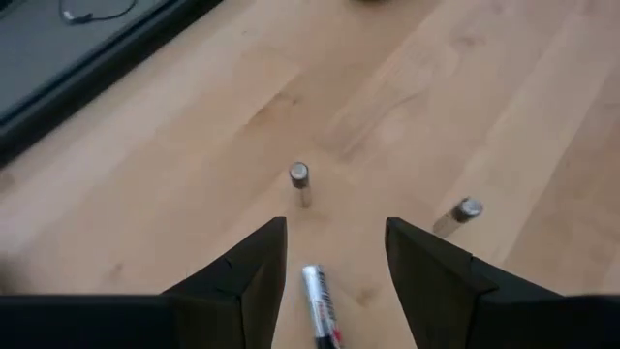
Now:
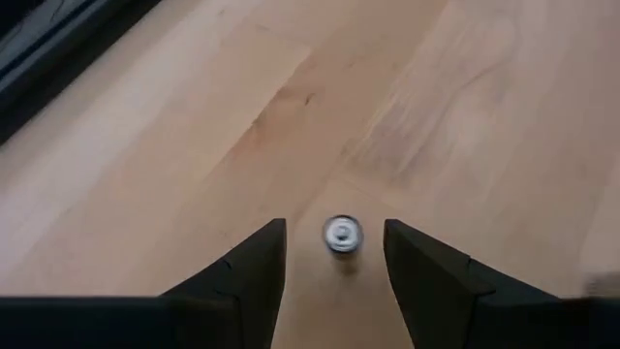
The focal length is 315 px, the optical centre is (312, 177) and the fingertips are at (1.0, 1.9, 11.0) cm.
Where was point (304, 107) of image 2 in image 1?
[292, 106]
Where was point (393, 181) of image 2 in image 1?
[341, 158]
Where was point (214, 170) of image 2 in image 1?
[229, 138]
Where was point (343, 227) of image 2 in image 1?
[300, 167]
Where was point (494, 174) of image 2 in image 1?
[400, 161]
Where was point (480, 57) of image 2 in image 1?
[409, 88]
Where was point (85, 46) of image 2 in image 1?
[144, 46]
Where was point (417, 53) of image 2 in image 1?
[369, 80]
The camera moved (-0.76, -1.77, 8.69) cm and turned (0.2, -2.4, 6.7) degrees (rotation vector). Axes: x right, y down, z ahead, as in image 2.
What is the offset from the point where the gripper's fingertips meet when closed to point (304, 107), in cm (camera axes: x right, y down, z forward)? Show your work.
Same point in image 1: (292, 106)
Lens distortion: small
Corrected for the turn = (292, 106) rotated by (-0.2, 2.4, -6.7) degrees = (297, 109)
Disparity in x = 297 - 304 = -7 px, too small to triangulate
Depth by eye ≈ 16.0 cm
Right of the camera = (x - centre x) · depth / focal length = (304 - 312) · 16.0 / 315 = -0.4 cm
Down from the camera = (y - centre y) · depth / focal length = (107 - 177) · 16.0 / 315 = -3.6 cm
Offset = (right, down, depth) - fingertips = (-0.4, -3.6, 16.0) - (1.0, 1.9, 11.0) = (-1.4, -5.5, 5.0) cm
If I closed now, would that point be between the fingertips? no
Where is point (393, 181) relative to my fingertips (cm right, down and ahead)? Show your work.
Same point in image 1: (341, 158)
Lens distortion: small
Corrected for the turn = (341, 158) rotated by (-0.2, 2.4, -6.7) degrees = (352, 155)
Disparity in x = 352 - 393 = -41 px
Pixels from centre = 352 - 312 = 40 px
Depth = (focal length · move right - pixels from centre · move ahead) / disparity = (315 · (-0.76) - 40 · 8.69) / (-41) = (-239.4 - 347.6) / (-41) = -587 / (-41) = 14.3 cm
Right of the camera = (x - centre x) · depth / focal length = (393 - 312) · 14.3 / 315 = 3.7 cm
Down from the camera = (y - centre y) · depth / focal length = (181 - 177) · 14.3 / 315 = 0.2 cm
Offset = (right, down, depth) - fingertips = (3.7, 0.2, 14.3) - (1.0, 1.9, 11.0) = (2.7, -1.7, 3.3) cm
If I closed now, would that point be between the fingertips? no
